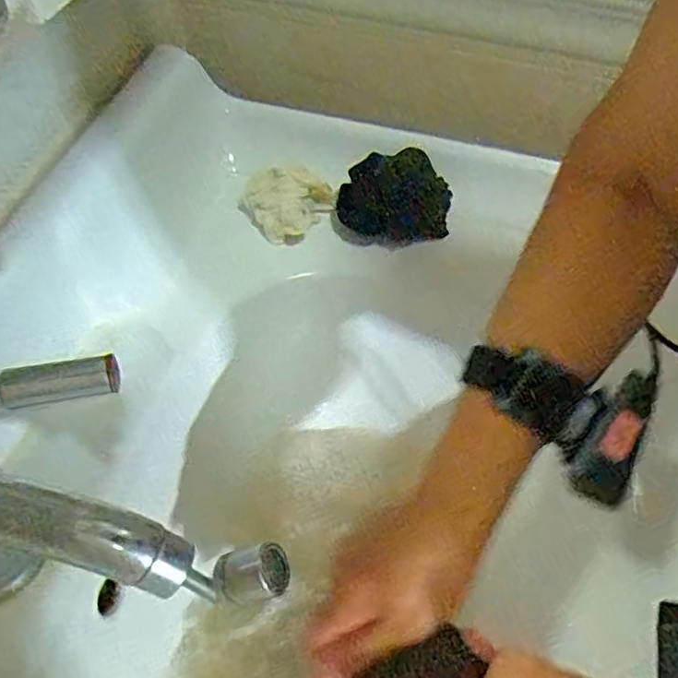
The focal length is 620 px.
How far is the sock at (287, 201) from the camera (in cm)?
51.9
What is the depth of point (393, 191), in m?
0.526
